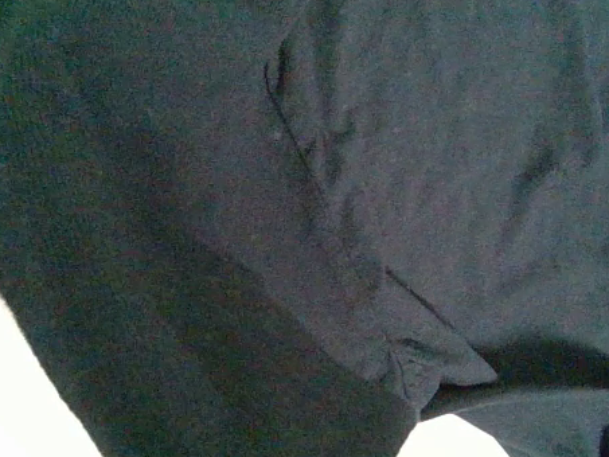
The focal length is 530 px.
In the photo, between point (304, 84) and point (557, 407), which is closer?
point (304, 84)

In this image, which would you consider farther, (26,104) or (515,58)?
(515,58)

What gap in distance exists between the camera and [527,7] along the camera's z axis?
24.5cm

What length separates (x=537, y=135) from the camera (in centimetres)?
25.4

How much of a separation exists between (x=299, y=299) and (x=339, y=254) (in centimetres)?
2.2

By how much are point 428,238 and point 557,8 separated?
134 mm

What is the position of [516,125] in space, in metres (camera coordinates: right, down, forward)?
(0.094, -0.045, 0.244)

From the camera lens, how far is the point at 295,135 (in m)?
0.17

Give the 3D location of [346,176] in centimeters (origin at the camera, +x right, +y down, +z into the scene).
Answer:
(1.4, -1.8, 18.6)

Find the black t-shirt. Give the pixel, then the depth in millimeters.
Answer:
(299, 211), 179 millimeters

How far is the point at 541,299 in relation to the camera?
10.57 inches

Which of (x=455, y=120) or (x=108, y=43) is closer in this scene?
(x=108, y=43)

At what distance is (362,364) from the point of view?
0.20 meters

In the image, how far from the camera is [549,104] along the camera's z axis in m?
0.26

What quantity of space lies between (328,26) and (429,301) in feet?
0.36

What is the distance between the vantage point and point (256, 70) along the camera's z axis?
0.550ft

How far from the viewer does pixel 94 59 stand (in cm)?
13.9

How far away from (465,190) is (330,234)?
0.239ft
